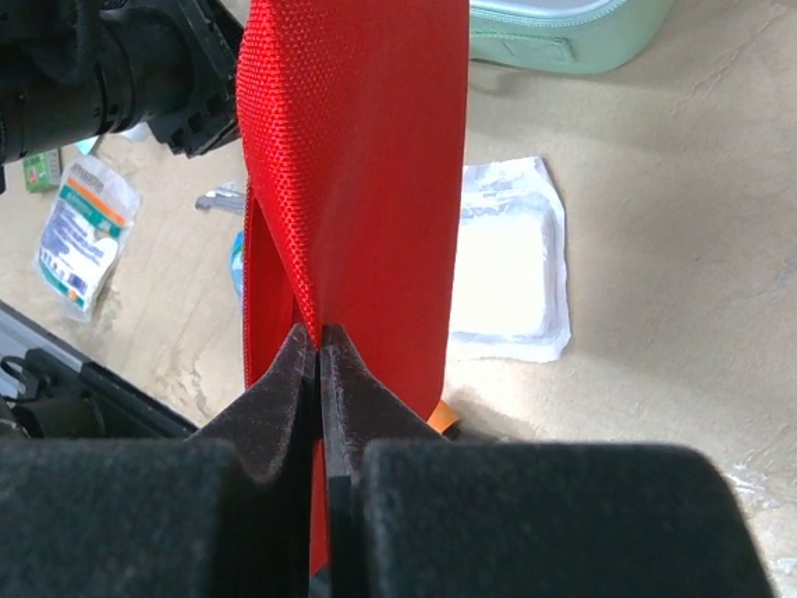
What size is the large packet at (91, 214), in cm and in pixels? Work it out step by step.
True size ≈ 11.9 cm
Opposite edges: (61, 295), (109, 169)
Apparent size = sqrt((109 - 61)^2 + (295 - 169)^2) = 135 px
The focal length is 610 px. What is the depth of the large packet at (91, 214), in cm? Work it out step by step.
Depth = focal length * true size / apparent size = 610 * 11.9 / 135 = 53.8 cm
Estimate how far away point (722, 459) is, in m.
0.289
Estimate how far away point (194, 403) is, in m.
0.467
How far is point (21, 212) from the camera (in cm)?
57.8
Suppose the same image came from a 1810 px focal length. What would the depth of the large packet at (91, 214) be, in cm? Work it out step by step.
Depth = focal length * true size / apparent size = 1810 * 11.9 / 135 = 159.5 cm
